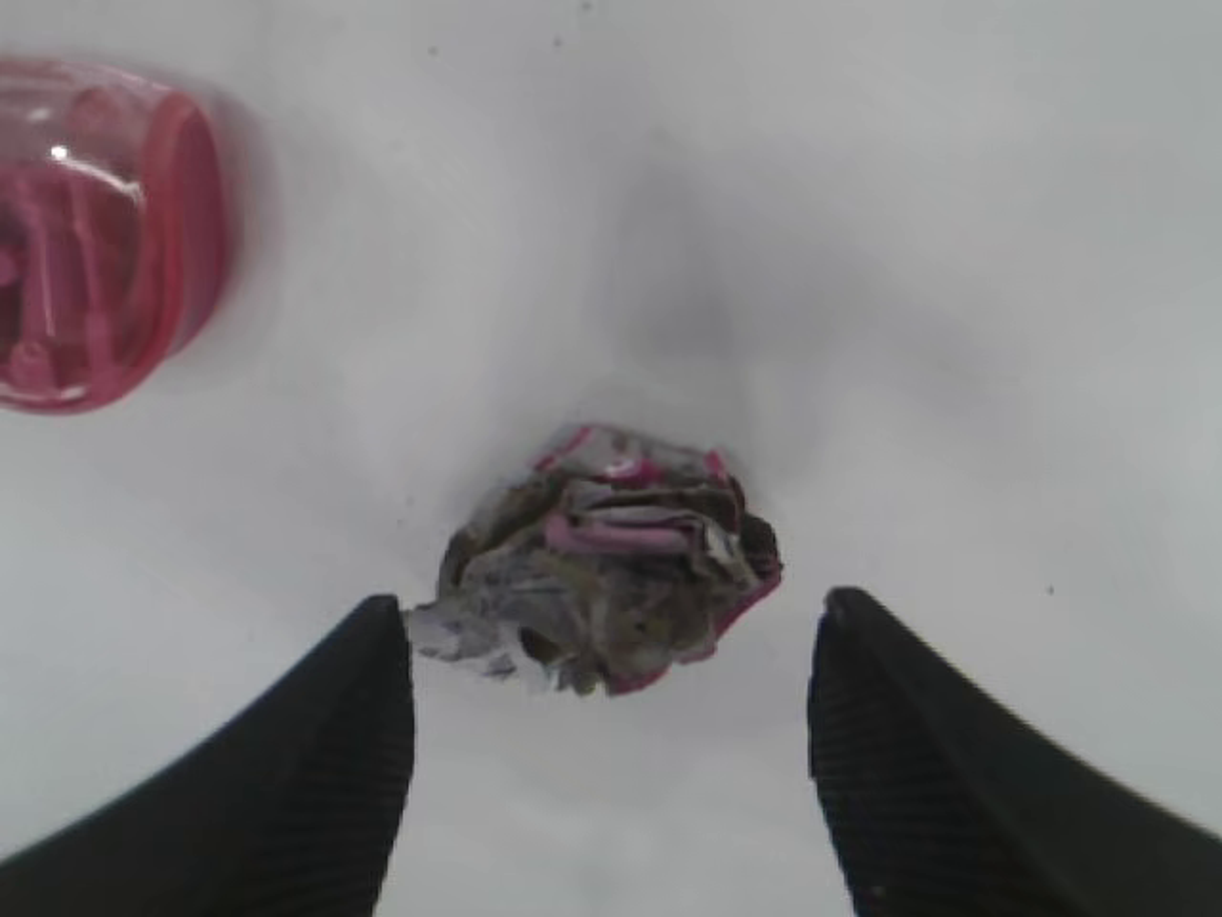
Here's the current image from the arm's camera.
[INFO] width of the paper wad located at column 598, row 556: 4.8 centimetres.
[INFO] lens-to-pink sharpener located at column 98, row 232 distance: 10.7 centimetres.
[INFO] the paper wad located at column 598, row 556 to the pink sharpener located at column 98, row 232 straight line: 7.1 centimetres.
